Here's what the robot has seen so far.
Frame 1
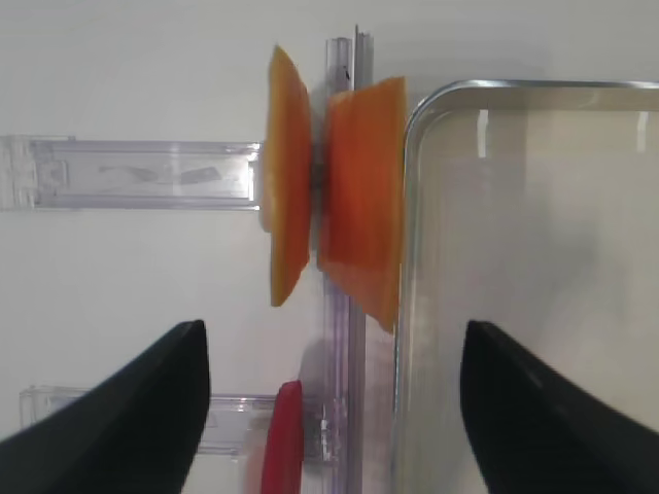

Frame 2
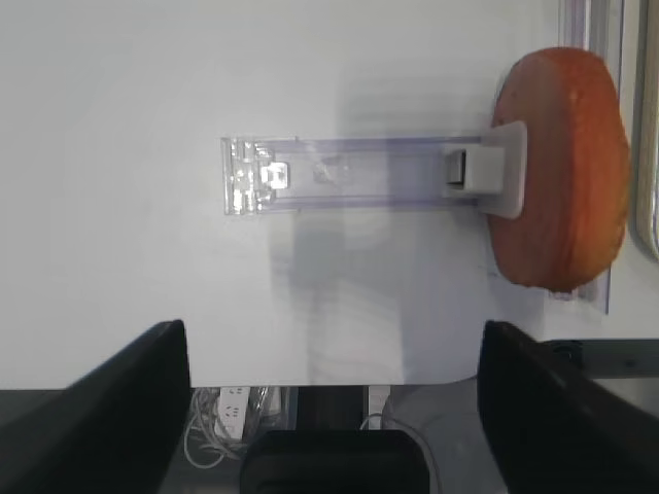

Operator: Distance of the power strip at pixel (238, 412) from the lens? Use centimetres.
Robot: 27.3
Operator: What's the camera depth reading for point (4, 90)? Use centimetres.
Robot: 25.2
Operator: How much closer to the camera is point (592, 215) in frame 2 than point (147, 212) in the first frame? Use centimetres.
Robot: 11.0
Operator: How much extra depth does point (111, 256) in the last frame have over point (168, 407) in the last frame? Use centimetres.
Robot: 15.7
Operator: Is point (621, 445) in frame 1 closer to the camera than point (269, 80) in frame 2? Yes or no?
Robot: yes
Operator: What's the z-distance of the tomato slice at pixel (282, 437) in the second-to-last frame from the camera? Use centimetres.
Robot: 22.0
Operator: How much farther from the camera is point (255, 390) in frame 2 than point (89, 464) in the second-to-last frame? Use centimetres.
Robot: 20.7
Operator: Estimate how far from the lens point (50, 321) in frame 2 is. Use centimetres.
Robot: 26.6
